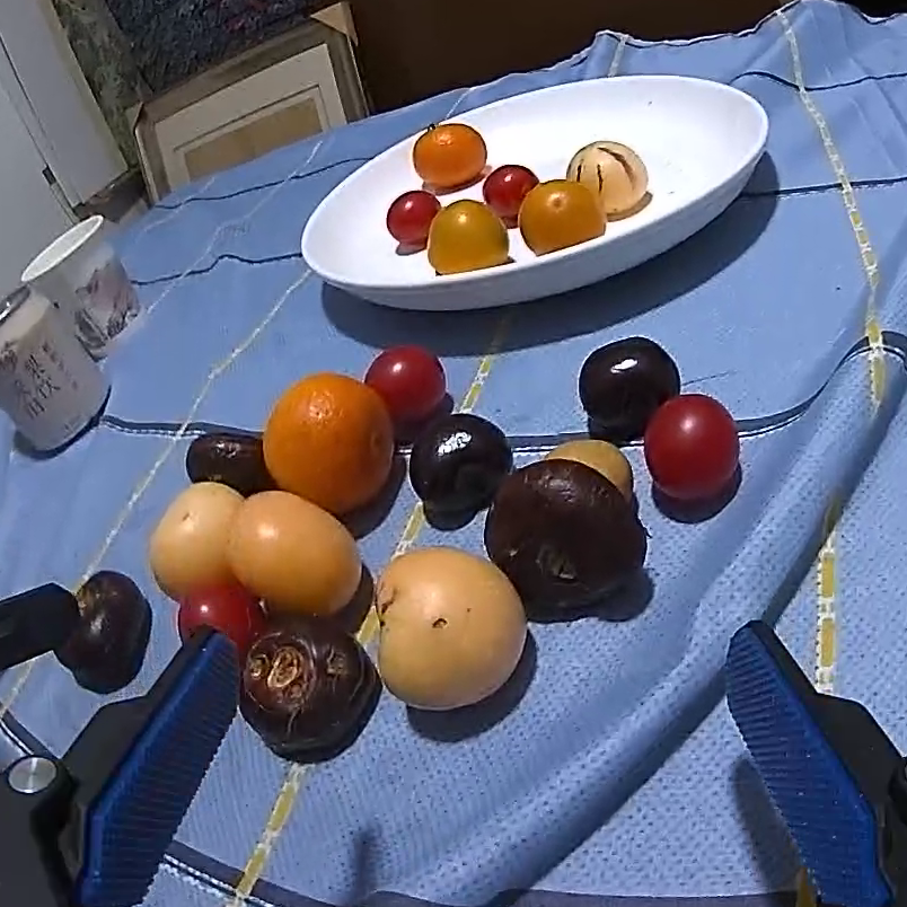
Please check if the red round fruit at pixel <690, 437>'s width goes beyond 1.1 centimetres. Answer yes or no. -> Yes.
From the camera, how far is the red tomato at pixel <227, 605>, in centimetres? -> 19.4 centimetres or so.
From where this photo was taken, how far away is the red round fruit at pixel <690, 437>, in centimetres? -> It's 18.6 centimetres away.
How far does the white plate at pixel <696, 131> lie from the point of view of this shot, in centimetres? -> 35.7 centimetres.
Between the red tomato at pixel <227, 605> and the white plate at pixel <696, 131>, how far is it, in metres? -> Approximately 0.342 metres.
